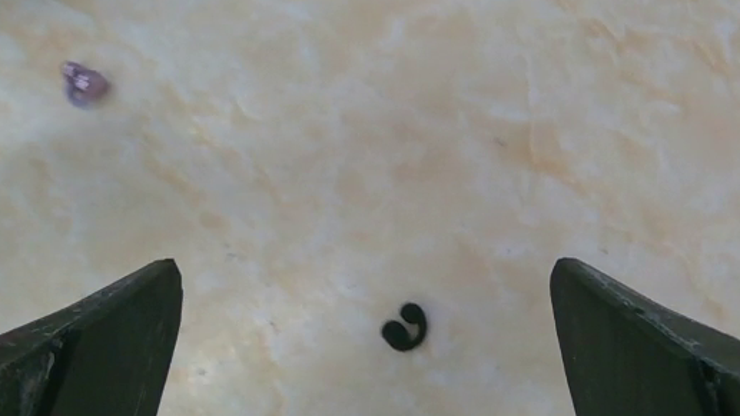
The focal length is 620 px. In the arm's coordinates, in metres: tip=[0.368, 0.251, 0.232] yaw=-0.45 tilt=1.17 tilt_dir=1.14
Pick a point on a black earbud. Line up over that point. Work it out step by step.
Black earbud: pixel (397, 335)
Where the gripper would land: (380, 335)
Offset right in the image ~ 0.010 m
Offset up in the image ~ 0.000 m
Image right, in the arm's axes = (cos(yaw), sin(yaw)) = (cos(-0.45), sin(-0.45)) = (0.900, -0.435)
Image up, in the arm's axes = (-sin(yaw), cos(yaw)) = (0.435, 0.900)
Move = offset right * image right + offset up * image up = 0.010 * (0.900, -0.435) + 0.000 * (0.435, 0.900) = (0.009, -0.004) m
Goal = tip + move = (0.368, 0.251) + (0.009, -0.004) = (0.377, 0.247) m
Length of the move = sqrt(0.009**2 + (-0.004)**2) = 0.010 m
Lined up before moving (within 0.02 m)? 0.010 < 0.02, so yes
